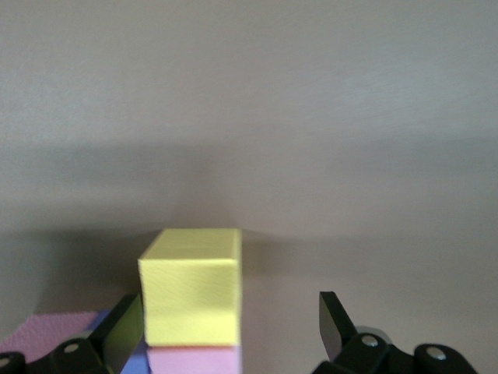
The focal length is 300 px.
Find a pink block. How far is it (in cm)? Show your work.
Location: (172, 360)
Edge pixels: (149, 360), (240, 360)
Size in the image = 240 - 149 = 91 px
Real size: about 5.9 cm
Depth = focal length * real size / size in the image = 300 * 5.9 / 91 = 19.5 cm
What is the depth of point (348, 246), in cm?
25.1
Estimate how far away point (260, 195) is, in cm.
24.2
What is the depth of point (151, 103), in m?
0.229
